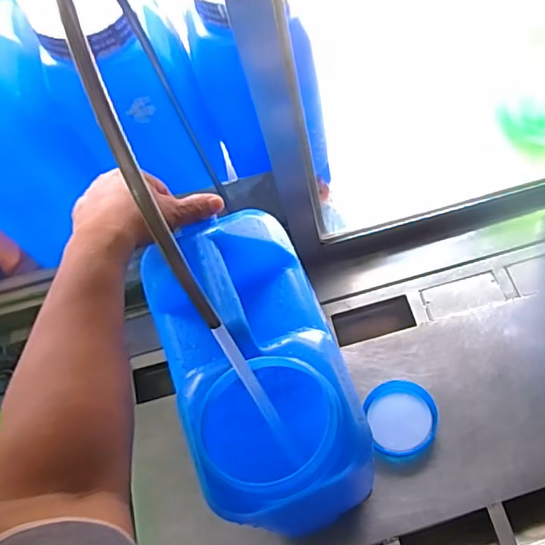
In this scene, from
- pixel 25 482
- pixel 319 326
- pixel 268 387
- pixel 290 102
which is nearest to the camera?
pixel 25 482

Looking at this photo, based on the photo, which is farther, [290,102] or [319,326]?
[290,102]

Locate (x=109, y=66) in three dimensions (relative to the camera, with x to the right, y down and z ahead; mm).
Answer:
(-197, -262, 775)

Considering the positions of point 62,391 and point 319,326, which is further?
point 319,326

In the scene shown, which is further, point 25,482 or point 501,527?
point 501,527

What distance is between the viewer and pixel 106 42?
2.501ft

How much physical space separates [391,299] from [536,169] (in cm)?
56.4

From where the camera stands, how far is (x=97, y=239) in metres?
0.458

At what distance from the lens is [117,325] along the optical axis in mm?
449

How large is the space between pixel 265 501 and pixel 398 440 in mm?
440

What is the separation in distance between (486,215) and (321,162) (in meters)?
0.340

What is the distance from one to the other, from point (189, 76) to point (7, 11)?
323mm

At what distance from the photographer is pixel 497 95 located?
1086mm

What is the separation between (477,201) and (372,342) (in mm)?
355

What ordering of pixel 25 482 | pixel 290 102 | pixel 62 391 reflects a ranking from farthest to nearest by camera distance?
pixel 290 102 > pixel 62 391 > pixel 25 482

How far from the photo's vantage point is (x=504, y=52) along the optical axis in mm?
1032

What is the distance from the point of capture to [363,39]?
116.2 cm

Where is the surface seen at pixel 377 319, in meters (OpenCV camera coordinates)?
(0.207, 0.092, 0.951)

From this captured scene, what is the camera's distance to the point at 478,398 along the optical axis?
0.822 metres

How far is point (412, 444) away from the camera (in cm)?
80.5

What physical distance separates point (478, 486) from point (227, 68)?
75.9 centimetres

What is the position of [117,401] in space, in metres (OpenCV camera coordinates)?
(-0.112, 0.102, 0.416)

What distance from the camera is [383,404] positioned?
0.838m
